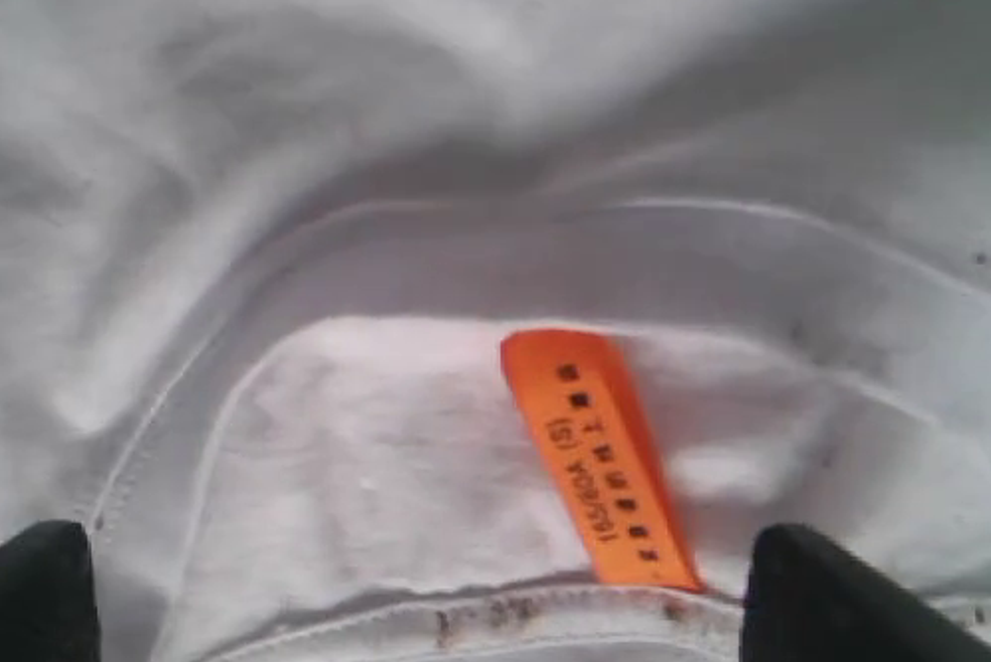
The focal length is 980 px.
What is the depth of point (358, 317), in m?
0.141
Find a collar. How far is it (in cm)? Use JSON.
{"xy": [382, 221], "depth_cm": 14.5}
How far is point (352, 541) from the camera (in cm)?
16.3
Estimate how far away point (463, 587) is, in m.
0.163
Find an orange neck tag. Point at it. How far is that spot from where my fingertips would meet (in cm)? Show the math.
Where the fingertips would meet: at (430, 594), depth ≈ 12.0 cm
Orange neck tag: at (596, 454), depth ≈ 14.7 cm
Forward = object depth - fingertip depth = 14.7 - 12.0 = 2.7 cm
Right of the fingertips ≈ 2.5 cm
Down from the fingertips ≈ -1.3 cm
Straight-line distance = √(forward² + right² + down²) = √(2.7² + 2.5² + (-1.3)²) = 3.9 cm
